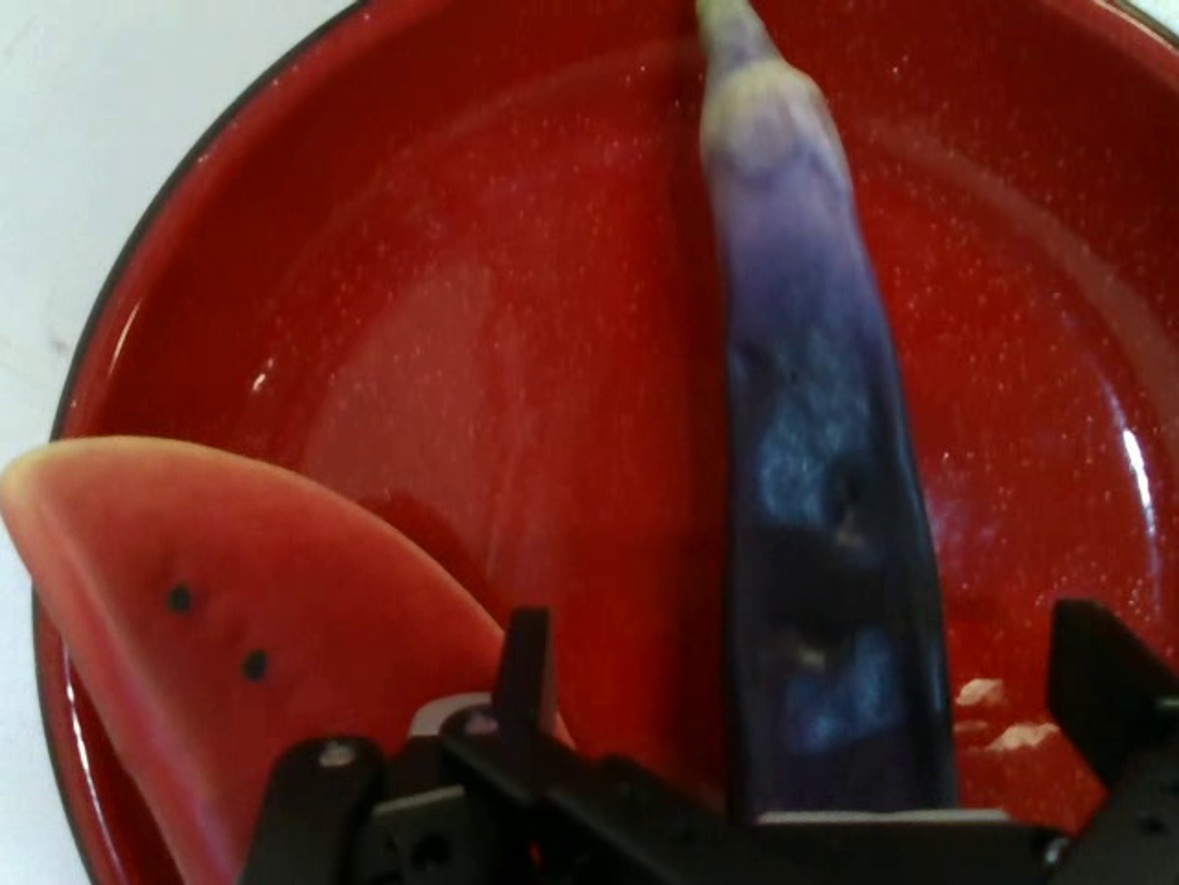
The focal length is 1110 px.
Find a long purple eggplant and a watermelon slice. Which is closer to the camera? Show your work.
Long purple eggplant: pixel (820, 424), depth: about 19.3 cm
Watermelon slice: pixel (205, 629), depth: about 16.1 cm
Compare the depths: 16.1 < 19.3
Closer: watermelon slice
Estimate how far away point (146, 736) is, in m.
0.151
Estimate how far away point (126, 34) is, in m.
0.252
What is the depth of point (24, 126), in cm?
25.3
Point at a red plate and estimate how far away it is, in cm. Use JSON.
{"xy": [463, 277], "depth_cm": 23.5}
